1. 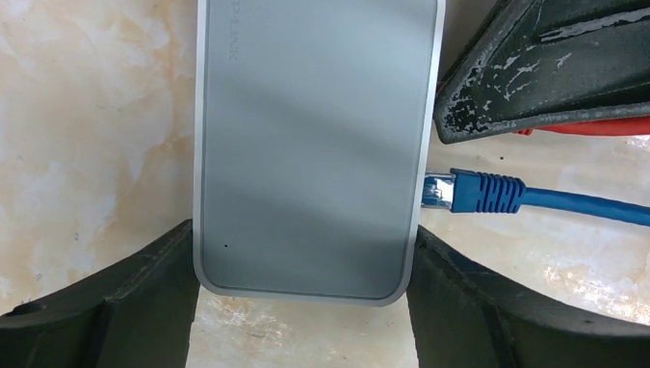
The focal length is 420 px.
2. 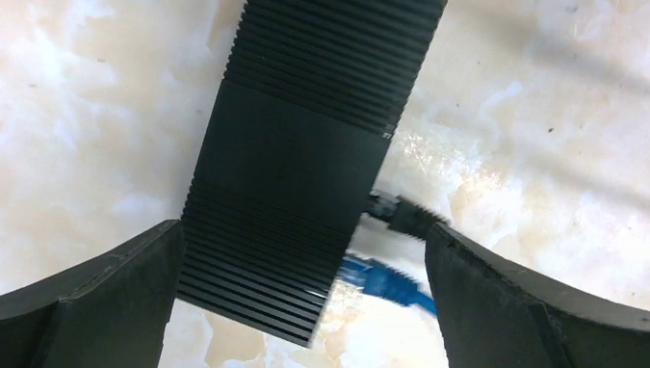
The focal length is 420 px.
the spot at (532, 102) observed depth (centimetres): 17.8
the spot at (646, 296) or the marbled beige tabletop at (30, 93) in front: marbled beige tabletop at (30, 93)
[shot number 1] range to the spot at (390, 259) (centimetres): 13.2
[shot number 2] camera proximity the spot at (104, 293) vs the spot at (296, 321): spot at (104, 293)
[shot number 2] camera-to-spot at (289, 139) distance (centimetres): 15.2
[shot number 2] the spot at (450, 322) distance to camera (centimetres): 12.5
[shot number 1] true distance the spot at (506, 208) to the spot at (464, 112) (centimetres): 3.6
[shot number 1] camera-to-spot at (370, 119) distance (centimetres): 12.3
